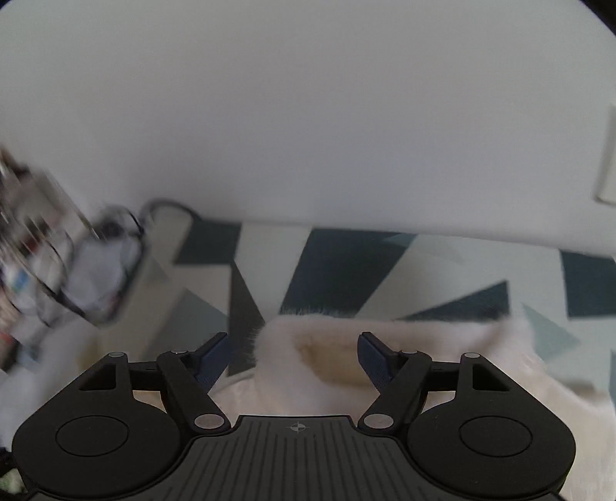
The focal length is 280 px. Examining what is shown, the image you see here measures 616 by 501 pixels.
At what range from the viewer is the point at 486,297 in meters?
0.20

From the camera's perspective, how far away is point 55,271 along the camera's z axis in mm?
502

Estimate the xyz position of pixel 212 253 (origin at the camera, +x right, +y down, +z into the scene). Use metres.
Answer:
(-0.101, -0.013, 0.347)

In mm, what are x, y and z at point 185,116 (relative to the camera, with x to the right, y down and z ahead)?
(-108, -145, 243)

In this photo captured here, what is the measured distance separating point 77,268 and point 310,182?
19.88 inches

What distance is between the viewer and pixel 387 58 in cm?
14.2

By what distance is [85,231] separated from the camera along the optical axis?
1.782 feet

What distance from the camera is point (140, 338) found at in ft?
0.99

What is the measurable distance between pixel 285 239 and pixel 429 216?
0.505 ft

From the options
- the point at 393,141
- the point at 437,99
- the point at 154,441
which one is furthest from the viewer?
the point at 393,141

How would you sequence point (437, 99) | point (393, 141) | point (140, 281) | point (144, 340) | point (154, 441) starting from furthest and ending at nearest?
point (140, 281), point (144, 340), point (393, 141), point (437, 99), point (154, 441)

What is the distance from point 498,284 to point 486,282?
1.2 centimetres

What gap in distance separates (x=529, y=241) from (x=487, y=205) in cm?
5.9

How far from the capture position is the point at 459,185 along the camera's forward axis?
0.630ft

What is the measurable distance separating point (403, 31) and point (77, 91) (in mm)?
386

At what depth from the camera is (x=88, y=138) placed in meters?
0.33

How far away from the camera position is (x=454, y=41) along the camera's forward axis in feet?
0.37

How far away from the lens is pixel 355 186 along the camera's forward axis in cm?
23.9

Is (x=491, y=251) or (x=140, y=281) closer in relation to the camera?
(x=491, y=251)

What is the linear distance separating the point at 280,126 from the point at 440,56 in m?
0.14

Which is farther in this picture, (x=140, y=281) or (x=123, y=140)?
(x=140, y=281)

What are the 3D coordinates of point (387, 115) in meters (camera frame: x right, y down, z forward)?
(0.065, -0.104, 0.176)

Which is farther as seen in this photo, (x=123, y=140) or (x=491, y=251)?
(x=123, y=140)
